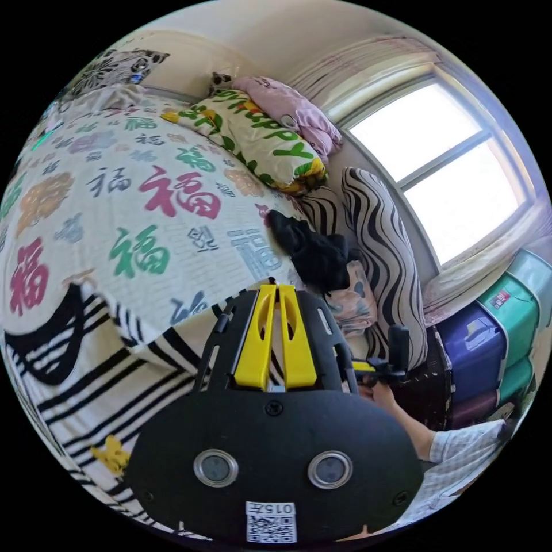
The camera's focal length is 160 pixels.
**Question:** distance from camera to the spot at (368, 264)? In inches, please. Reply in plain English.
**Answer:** The spot at (368, 264) is at a depth of 26.5in.

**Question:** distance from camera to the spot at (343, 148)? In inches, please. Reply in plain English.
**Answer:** The spot at (343, 148) is at a depth of 36.6in.

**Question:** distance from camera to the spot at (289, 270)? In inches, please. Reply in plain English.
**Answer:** The spot at (289, 270) is at a depth of 20.6in.

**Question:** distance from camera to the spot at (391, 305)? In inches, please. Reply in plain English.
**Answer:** The spot at (391, 305) is at a depth of 22.3in.

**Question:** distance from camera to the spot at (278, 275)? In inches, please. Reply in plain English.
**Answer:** The spot at (278, 275) is at a depth of 18.6in.

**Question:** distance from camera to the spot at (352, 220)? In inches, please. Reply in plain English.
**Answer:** The spot at (352, 220) is at a depth of 30.4in.

